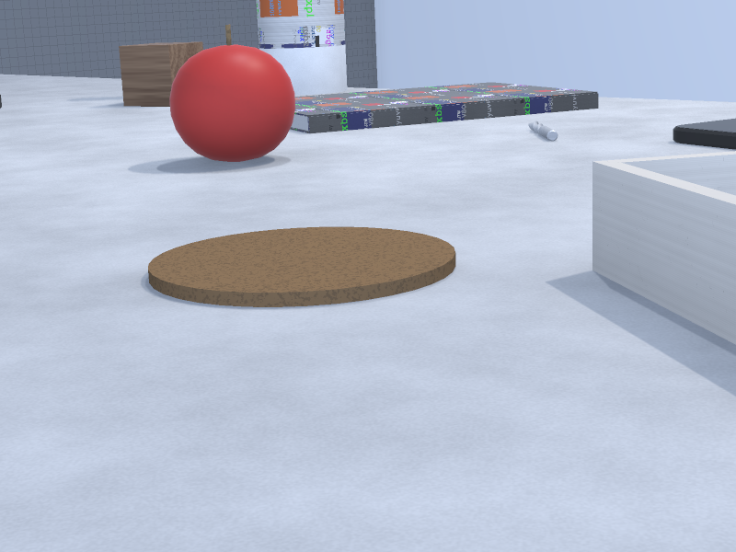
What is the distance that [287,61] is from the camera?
102.5cm

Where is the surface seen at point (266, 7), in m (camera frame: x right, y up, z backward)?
(-0.087, 0.229, -1.025)

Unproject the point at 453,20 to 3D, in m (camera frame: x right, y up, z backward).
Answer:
(0.369, 1.107, -5.197)

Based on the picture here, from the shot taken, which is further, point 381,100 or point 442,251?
point 381,100

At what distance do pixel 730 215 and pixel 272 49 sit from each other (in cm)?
80.3

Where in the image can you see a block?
(153, 71)

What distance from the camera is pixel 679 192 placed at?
0.287m

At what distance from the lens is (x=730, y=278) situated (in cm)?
26.7

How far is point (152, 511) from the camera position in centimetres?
19.1

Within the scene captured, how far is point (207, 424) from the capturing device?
0.230 m

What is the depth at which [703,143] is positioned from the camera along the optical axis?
0.597 meters

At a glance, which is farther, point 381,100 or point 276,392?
point 381,100

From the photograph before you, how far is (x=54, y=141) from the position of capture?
0.745 m

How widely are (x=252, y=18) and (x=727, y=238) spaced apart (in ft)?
16.004

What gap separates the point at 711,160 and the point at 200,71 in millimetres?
310

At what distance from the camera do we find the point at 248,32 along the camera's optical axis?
4.990m

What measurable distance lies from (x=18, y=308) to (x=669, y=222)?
17.4cm

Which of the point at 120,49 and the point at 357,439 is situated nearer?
the point at 357,439
